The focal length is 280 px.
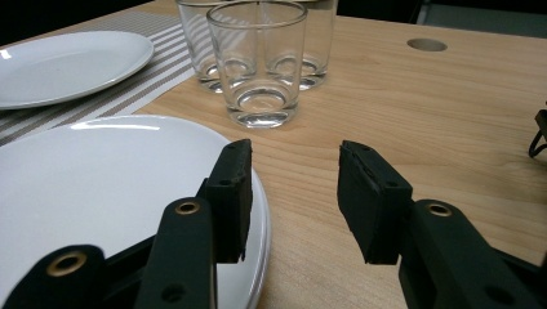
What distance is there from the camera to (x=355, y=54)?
0.350 metres

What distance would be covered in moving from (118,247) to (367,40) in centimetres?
37.9

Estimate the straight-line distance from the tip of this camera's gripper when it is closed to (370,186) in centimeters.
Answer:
4.1

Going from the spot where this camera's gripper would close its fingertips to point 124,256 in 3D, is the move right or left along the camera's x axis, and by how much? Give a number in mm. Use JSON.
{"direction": "left", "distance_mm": 43}

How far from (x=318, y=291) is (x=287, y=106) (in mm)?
141

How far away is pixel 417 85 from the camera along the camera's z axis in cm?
28.5

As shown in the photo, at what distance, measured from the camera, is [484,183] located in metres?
0.183

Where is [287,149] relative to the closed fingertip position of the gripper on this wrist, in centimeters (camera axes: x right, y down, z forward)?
(0.2, -1.0, 10.1)

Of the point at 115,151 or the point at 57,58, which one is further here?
the point at 57,58

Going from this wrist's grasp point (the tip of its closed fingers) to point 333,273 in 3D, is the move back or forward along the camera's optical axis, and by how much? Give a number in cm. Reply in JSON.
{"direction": "forward", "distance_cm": 2.7}

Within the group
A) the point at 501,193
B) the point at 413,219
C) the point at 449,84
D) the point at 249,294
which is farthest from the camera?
the point at 449,84

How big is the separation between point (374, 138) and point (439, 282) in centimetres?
17.8

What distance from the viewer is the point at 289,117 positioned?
239 millimetres

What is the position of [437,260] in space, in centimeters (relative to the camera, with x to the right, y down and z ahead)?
(3.3, 2.1, 5.6)

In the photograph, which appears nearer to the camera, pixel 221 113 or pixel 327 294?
pixel 327 294

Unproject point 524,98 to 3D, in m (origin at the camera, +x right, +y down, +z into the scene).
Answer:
(0.236, -0.053, 0.261)

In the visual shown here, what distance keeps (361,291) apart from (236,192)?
96mm

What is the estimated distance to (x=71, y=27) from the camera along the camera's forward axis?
0.470 metres

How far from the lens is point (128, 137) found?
0.203m

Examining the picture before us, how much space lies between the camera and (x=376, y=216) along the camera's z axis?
74mm

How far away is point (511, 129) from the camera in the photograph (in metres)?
0.225

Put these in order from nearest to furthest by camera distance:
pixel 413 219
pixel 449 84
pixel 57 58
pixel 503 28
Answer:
pixel 413 219
pixel 449 84
pixel 57 58
pixel 503 28

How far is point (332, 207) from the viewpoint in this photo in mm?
171

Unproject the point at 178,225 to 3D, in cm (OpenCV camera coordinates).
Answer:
(-2.1, 1.6, 6.4)

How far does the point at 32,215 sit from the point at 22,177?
31mm

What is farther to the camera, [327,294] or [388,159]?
[388,159]
